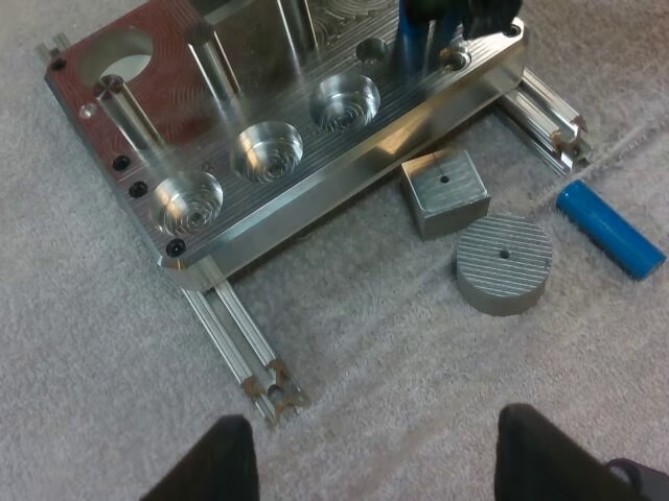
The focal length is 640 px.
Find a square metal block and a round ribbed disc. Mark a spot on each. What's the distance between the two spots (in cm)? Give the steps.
Square metal block: at (446, 193), depth ~ 35.5 cm
Round ribbed disc: at (505, 251), depth ~ 33.7 cm
Difference across the image ~ 4.3 cm
Depth difference = 35.5 - 33.7 = 1.8 cm
Straight-line distance = sqrt(difference across the image**2 + depth difference**2) = sqrt(4.3**2 + 1.8**2) = 4.7 cm
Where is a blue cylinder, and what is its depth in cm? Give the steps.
Position in the image: (617, 237)
Edge pixels: (597, 243), (621, 217)
Size in the image = sqrt((621 - 597)**2 + (243 - 217)**2) = 35 px
Real size ~ 1.9 cm
Depth = focal length * real size / size in the image = 640 * 1.9 / 35 = 34.7 cm
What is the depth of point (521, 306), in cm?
34.0
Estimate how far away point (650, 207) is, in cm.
36.8
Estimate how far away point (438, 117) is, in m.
0.365
